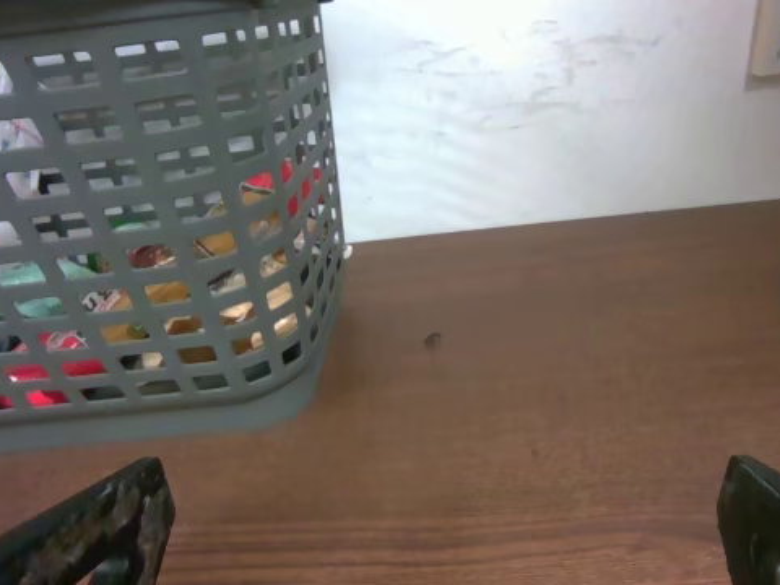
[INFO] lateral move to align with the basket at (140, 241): 163 mm to the left
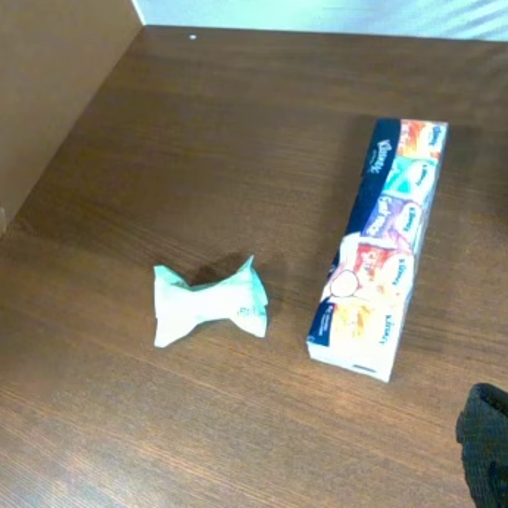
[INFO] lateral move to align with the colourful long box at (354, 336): 105 mm to the right
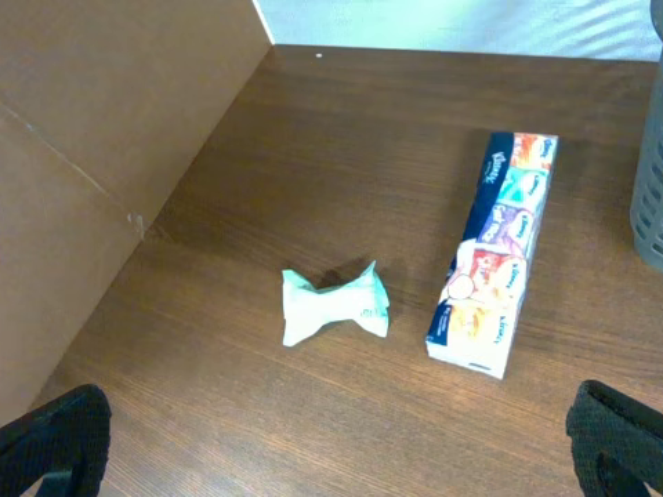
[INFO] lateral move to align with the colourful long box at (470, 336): 106 mm to the right
